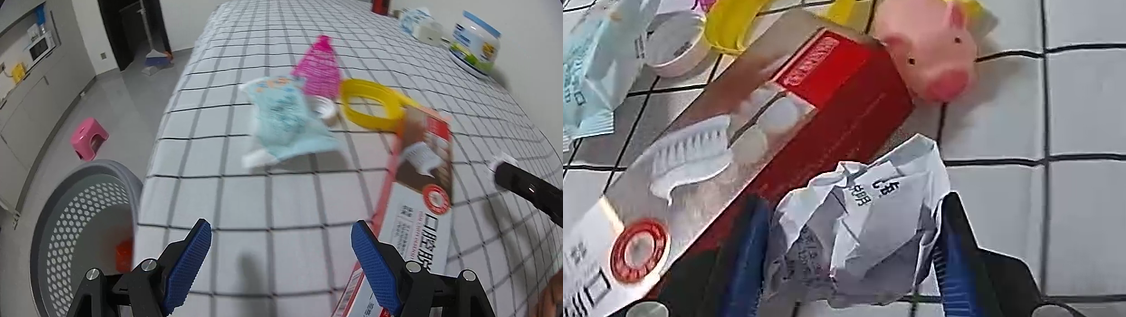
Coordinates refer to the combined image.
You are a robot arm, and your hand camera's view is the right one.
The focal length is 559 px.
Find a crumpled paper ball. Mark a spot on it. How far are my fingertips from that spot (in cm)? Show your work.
Where the fingertips would meet: pixel (853, 238), depth ≈ 12.9 cm
Crumpled paper ball: pixel (860, 233), depth ≈ 10.7 cm
Forward = object depth − fingertip depth = 10.7 − 12.9 = -2.2 cm
Right of the fingertips ≈ 0.1 cm
Down from the fingertips ≈ -0.8 cm
Straight-line distance = √(forward² + right² + down²) = √((-2.2)² + 0.1² + (-0.8)²) = 2.3 cm
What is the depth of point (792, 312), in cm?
17.0
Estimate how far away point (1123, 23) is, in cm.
19.4
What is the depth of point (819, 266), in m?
0.108
